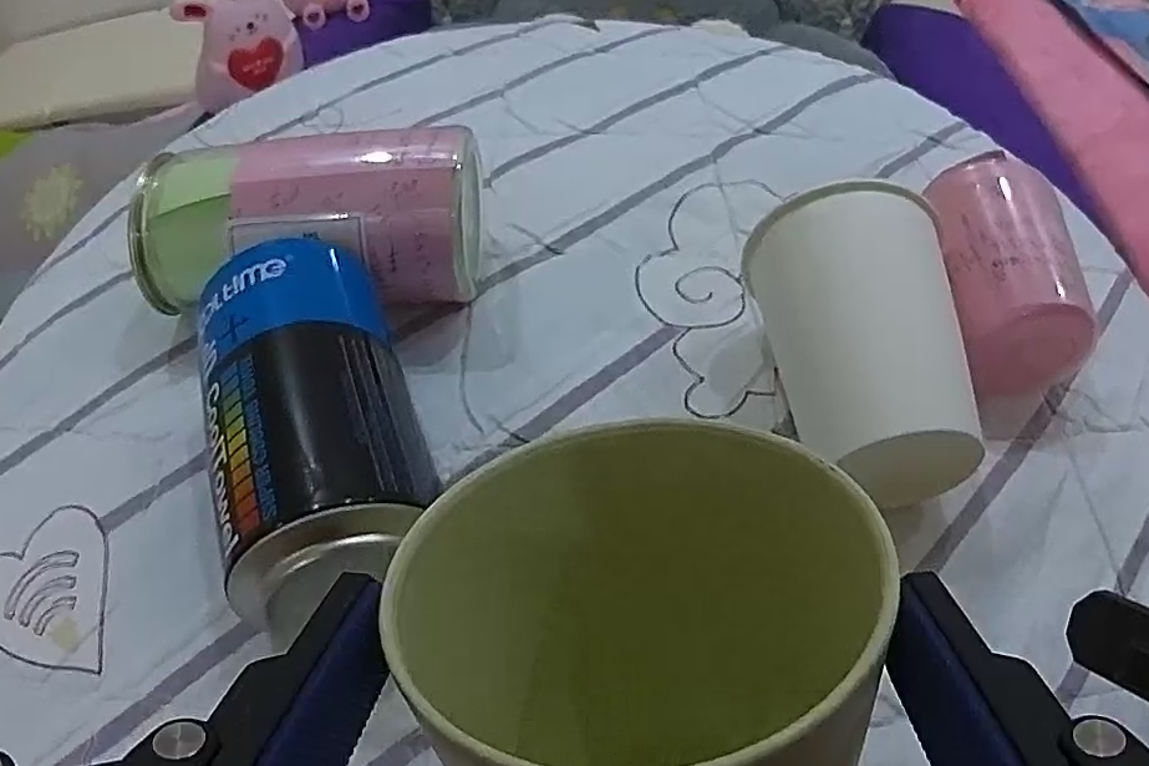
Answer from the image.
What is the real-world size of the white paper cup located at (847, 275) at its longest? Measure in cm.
Roughly 10.0 centimetres
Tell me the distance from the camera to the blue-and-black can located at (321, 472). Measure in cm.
Roughly 16.8 centimetres
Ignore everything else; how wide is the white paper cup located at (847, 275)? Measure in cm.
Roughly 5.6 centimetres
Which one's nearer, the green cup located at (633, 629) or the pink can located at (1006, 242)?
The green cup
